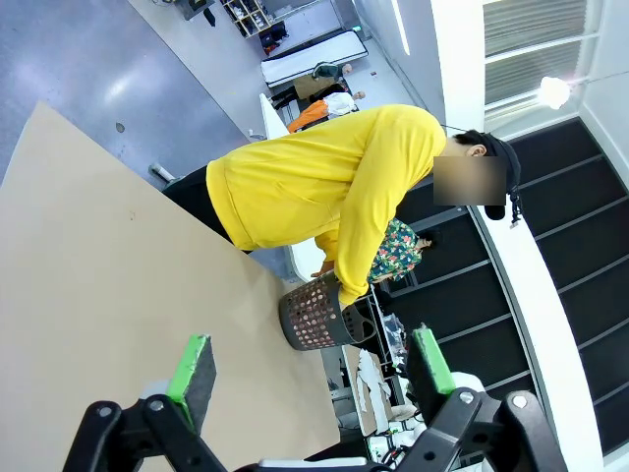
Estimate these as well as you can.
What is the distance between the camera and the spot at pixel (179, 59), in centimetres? 294.3cm
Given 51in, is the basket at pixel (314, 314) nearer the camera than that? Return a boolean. True
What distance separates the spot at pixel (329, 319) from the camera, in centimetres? 100.4cm
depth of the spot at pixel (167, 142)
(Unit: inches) 94.2in
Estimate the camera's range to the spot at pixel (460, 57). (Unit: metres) 3.300m
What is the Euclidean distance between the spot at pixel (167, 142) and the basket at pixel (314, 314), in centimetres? 197.9cm
